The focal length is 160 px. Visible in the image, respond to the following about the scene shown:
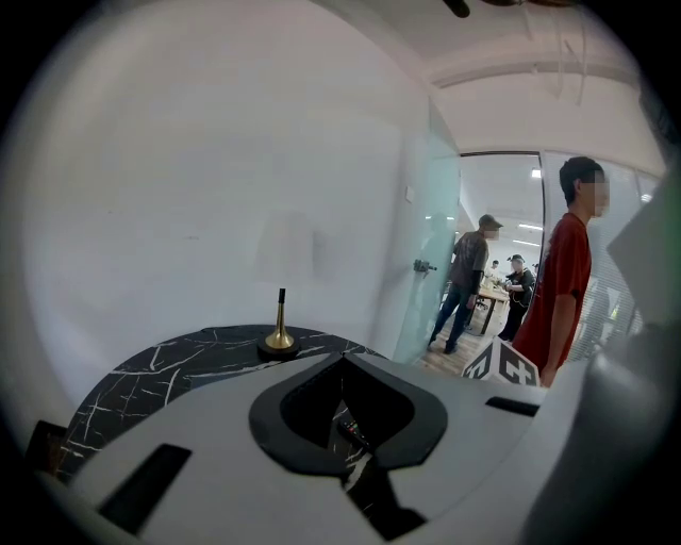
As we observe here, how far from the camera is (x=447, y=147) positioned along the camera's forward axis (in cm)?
108.4

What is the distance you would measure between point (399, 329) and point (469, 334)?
8.055 ft

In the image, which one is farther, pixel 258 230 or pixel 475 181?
pixel 475 181

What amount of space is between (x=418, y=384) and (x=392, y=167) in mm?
1006

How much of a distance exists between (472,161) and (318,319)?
2.43m

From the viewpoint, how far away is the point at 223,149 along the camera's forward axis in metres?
0.34

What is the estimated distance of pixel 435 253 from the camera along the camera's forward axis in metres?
1.33

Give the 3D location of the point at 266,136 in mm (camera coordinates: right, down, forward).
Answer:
(-245, -454, 406)

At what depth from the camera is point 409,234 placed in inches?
39.59

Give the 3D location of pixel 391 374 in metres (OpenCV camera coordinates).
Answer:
(0.027, 0.054, 0.077)

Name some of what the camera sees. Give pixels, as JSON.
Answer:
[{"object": "remote", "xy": [350, 432]}, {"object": "red shirt", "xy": [559, 286]}]

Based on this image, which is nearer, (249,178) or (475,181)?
(249,178)

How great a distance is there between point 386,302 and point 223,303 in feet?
2.88

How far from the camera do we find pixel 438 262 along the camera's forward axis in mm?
1413

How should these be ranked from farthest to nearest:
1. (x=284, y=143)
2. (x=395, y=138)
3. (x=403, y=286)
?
(x=403, y=286)
(x=395, y=138)
(x=284, y=143)

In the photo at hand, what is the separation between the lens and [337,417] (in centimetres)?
25.1

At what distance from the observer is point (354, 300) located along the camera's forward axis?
0.82 m

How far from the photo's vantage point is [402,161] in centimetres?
82.9
